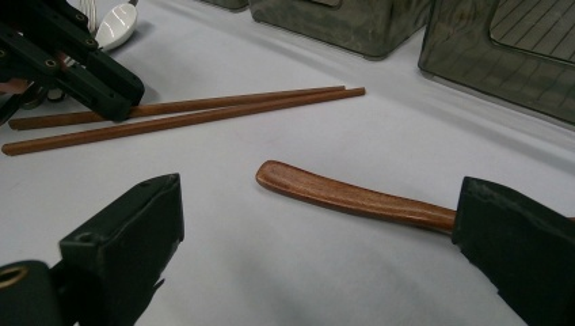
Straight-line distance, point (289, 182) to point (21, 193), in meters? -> About 0.170 m
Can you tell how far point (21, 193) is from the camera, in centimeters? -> About 18.1 cm
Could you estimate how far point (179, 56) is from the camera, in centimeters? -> About 26.5 cm
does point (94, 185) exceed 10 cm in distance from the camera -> Yep
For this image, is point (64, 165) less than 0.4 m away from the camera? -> Yep
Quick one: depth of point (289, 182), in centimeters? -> About 14.9 cm
